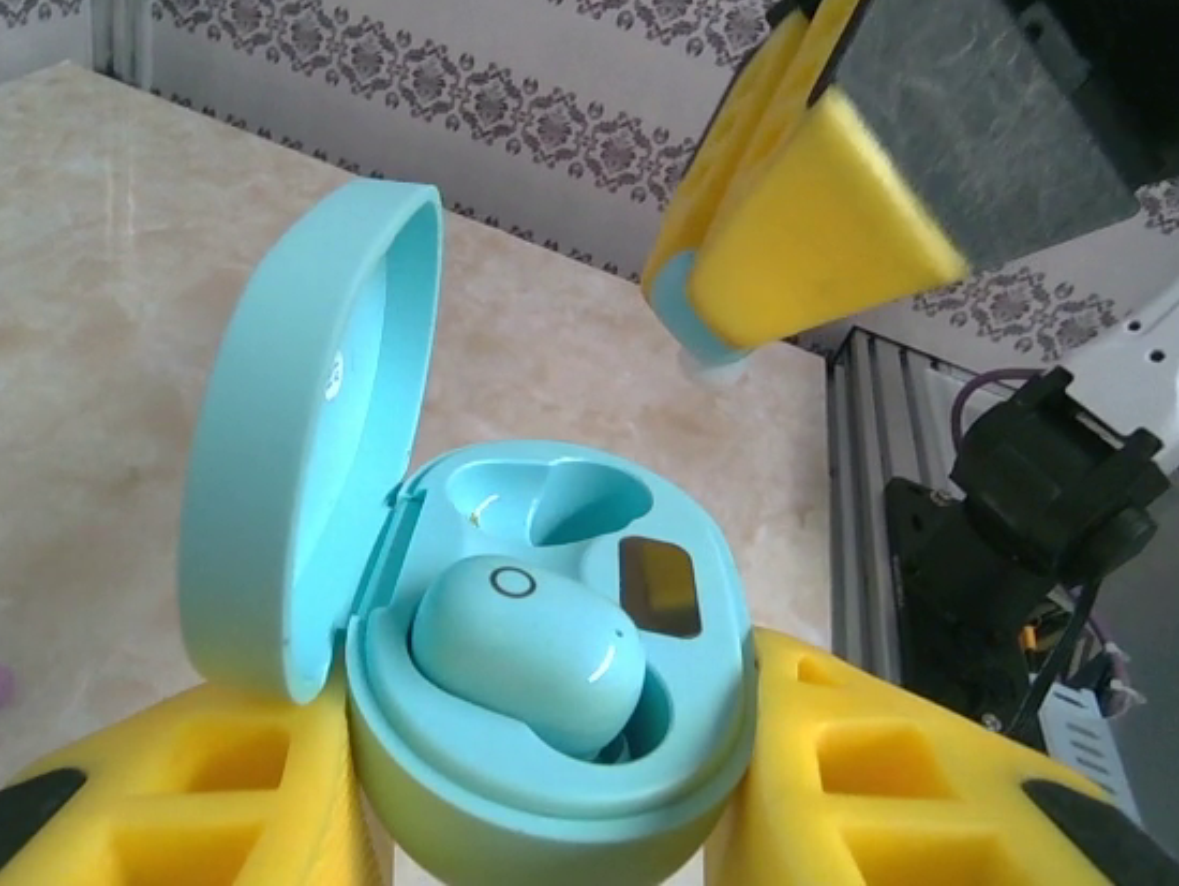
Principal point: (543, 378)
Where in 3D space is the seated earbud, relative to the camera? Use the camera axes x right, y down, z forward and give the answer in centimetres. [-0.3, 2.2, 7.1]
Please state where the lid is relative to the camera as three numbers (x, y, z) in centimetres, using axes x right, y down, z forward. [-1.6, 0.3, 5.6]
